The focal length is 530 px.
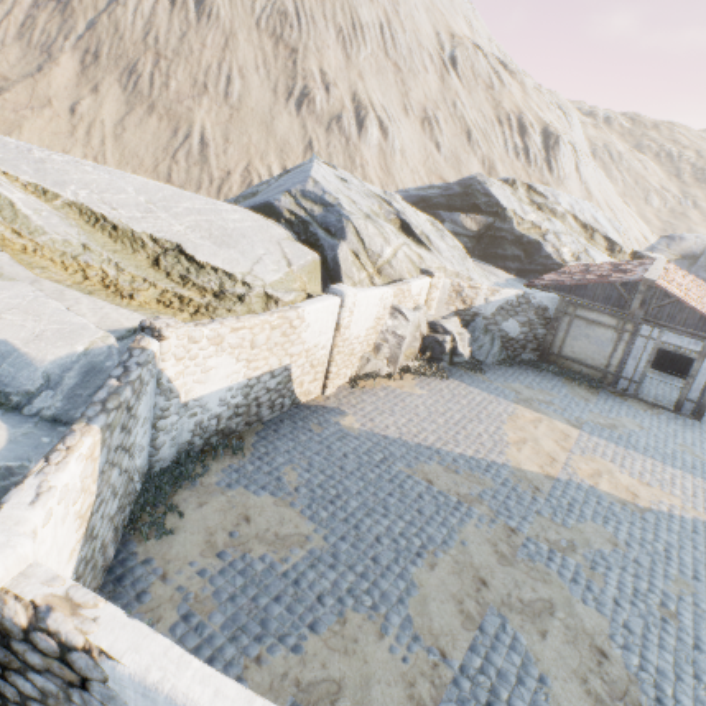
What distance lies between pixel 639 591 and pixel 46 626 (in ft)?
35.1

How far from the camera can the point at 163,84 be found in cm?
4505

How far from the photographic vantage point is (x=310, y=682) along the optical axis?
738cm

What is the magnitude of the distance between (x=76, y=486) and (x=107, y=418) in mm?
1148

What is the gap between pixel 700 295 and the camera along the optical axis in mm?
23495

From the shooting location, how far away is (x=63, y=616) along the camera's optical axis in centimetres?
402

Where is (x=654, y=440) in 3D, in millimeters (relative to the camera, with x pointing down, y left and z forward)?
(2731, -9573, 18096)

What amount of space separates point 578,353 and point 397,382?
28.6ft

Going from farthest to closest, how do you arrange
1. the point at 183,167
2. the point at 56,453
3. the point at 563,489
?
1. the point at 183,167
2. the point at 563,489
3. the point at 56,453

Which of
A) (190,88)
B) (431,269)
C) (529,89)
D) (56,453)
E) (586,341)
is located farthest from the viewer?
(529,89)

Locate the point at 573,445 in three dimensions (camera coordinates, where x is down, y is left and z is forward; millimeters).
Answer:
(2657, -6412, 16382)

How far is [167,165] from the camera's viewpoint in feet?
134

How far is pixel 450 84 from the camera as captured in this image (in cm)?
6115

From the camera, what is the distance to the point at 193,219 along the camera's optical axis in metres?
15.9

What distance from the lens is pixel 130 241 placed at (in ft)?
45.1

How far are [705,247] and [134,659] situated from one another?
1851 inches

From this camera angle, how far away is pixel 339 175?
1019 inches

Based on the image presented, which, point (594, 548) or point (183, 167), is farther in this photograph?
point (183, 167)

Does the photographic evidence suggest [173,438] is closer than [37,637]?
No

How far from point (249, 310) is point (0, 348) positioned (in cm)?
793

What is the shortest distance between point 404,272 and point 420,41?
54637 millimetres

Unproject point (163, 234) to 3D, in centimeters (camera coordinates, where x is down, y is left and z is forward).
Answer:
(-339, 539, 1433)

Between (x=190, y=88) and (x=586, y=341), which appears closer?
(x=586, y=341)
